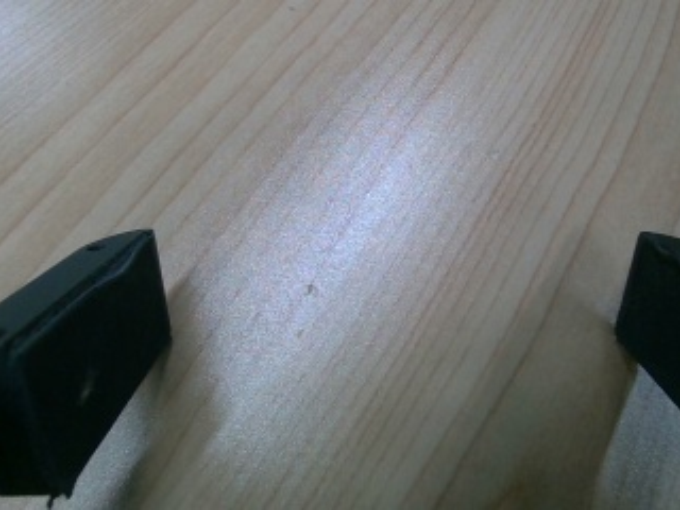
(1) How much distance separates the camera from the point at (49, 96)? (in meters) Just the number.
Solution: 0.122
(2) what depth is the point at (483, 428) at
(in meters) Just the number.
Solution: 0.089
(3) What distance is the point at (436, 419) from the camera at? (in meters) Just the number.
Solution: 0.090
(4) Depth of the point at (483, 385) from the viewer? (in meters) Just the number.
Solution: 0.092
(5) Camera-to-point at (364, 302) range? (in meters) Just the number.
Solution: 0.099
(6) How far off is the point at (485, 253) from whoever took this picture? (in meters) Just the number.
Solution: 0.102
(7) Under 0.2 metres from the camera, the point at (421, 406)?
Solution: yes
